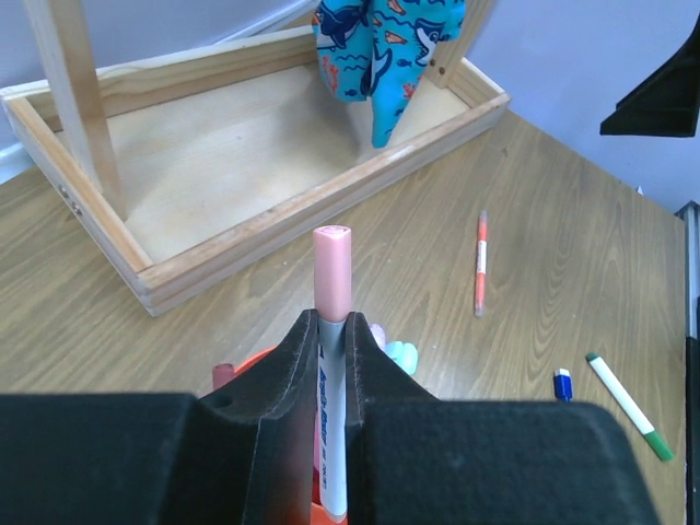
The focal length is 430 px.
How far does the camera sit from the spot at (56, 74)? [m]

Depth: 0.268 m.

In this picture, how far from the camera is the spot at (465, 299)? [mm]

Close to 470 mm.

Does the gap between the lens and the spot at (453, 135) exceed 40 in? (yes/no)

No

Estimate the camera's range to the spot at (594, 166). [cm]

It's about 70.4 cm away.

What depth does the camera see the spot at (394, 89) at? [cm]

Approximately 43.0 cm.

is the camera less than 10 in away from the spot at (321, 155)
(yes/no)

No

